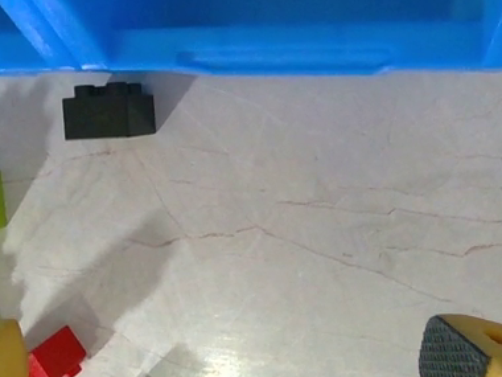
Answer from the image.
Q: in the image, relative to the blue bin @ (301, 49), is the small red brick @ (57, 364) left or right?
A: left
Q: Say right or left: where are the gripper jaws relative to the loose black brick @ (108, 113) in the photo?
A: right
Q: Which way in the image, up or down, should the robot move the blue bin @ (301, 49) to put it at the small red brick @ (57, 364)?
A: down
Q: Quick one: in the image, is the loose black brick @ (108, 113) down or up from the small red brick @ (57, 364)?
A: up
